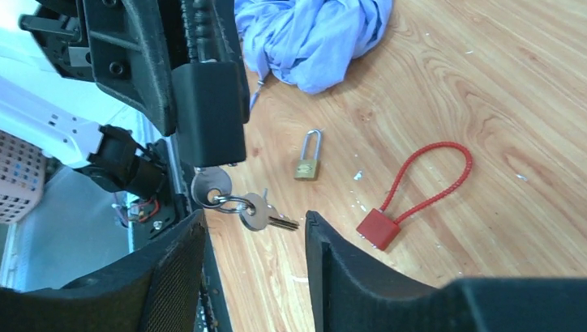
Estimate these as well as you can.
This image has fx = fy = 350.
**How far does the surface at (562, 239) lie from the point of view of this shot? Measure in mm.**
301

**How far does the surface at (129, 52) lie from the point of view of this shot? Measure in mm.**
158

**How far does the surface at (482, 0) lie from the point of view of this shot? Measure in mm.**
441

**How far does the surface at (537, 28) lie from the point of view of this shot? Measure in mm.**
390

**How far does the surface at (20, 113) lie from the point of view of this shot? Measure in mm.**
406

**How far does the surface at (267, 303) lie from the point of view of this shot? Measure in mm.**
410

